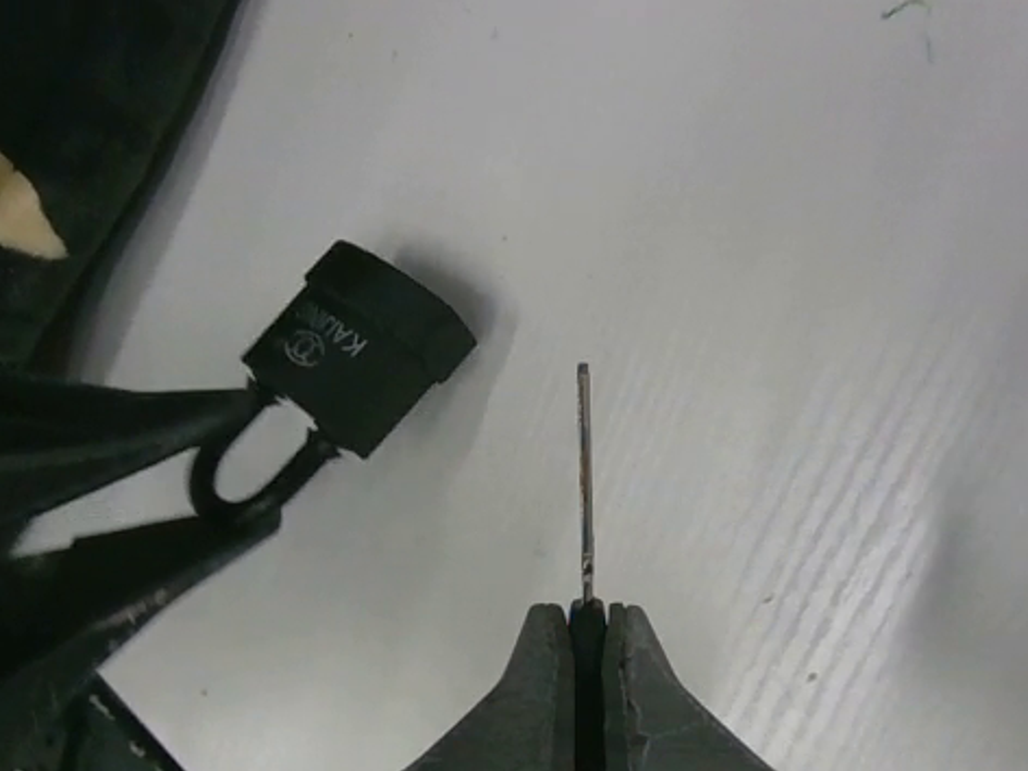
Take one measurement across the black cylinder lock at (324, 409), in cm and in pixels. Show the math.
True size ≈ 4.7 cm
Opposite edges: (251, 347), (372, 450)
Apparent size = sqrt((372 - 251)^2 + (450 - 347)^2) = 159 px
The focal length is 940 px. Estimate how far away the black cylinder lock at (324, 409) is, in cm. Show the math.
Distance = focal length * true size / apparent size = 940 * 4.7 / 159 = 27.8 cm
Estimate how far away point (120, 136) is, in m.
0.34
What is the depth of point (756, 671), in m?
0.23
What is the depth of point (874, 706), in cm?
20.9
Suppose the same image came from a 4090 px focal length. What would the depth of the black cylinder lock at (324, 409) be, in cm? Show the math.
Distance = focal length * true size / apparent size = 4090 * 4.7 / 159 = 120.9 cm
